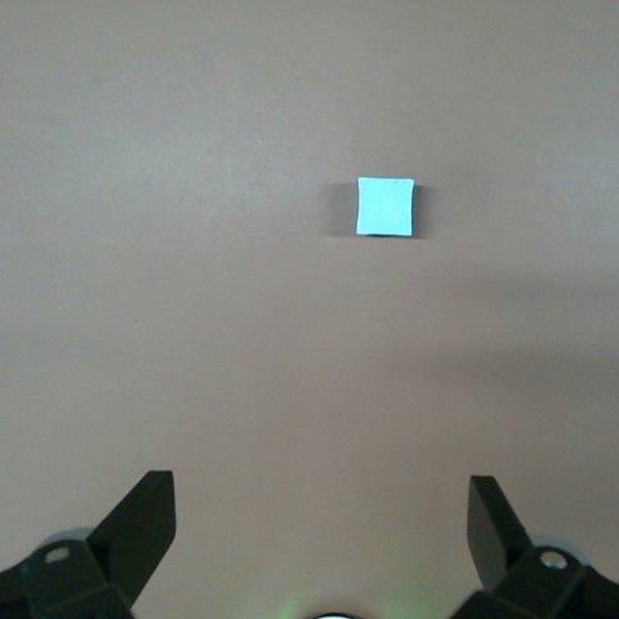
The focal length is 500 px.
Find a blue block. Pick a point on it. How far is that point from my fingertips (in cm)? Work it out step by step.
Where the fingertips would meet: at (322, 504), depth: about 16.4 cm
Blue block: at (384, 199), depth: about 53.1 cm
Ahead = object depth - fingertip depth = 53.1 - 16.4 = 36.7 cm
Right of the fingertips: about 4.4 cm
Down from the fingertips: about -18.5 cm
Straight-line distance = sqrt(ahead^2 + right^2 + down^2) = sqrt(36.7^2 + 4.4^2 + (-18.5)^2) = 41.3 cm
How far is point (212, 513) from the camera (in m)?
0.674
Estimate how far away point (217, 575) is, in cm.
69.1
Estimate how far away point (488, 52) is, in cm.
55.7
